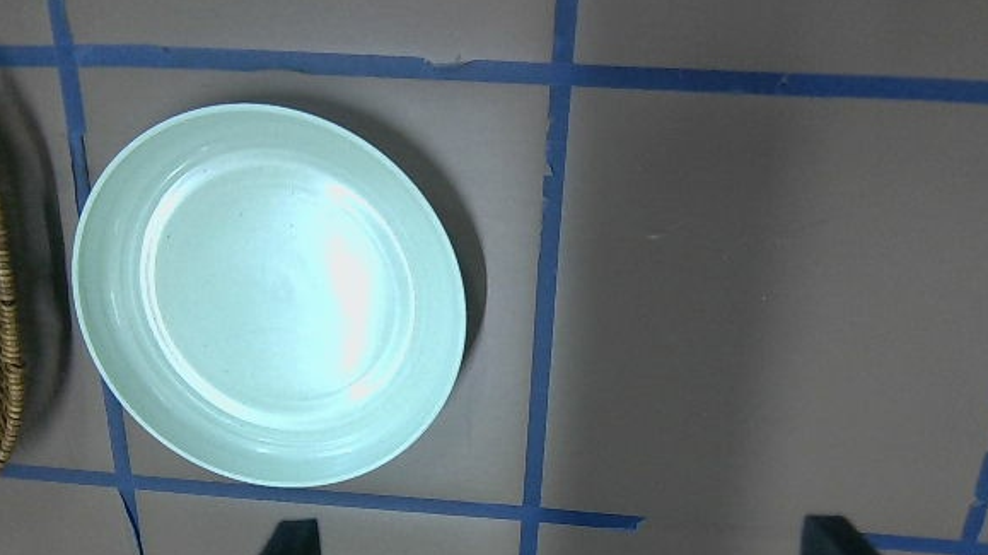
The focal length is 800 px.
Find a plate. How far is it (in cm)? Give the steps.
Position in the image: (270, 297)
Edge pixels: (74, 295), (463, 295)
Size in the image = 463 - 74 = 389 px
Real size ≈ 19.7 cm
Distance = focal length · real size / size in the image = 800 · 19.7 / 389 = 40.5 cm
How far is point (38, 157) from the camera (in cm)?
40.3
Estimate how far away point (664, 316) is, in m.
0.40
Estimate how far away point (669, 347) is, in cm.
41.0
